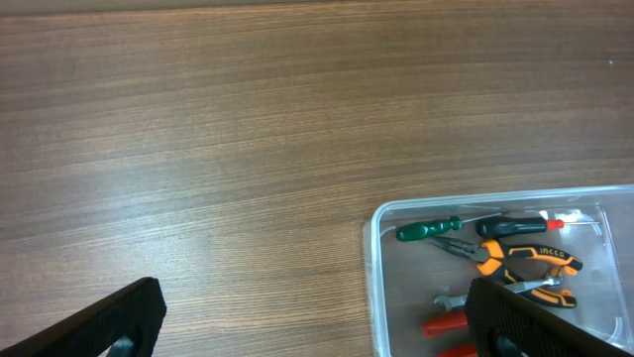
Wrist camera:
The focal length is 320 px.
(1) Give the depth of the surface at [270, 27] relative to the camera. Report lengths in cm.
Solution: Close to 40.0 centimeters.
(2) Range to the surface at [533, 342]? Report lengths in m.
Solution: Maybe 0.067 meters.
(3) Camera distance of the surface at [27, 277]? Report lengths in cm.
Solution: It's roughly 33.2 centimeters from the lens.
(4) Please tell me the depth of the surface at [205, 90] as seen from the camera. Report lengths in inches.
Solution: Somewhere near 15.0 inches.
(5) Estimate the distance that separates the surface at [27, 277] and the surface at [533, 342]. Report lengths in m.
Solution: They're about 0.443 meters apart.
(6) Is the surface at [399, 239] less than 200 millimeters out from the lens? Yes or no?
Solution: No
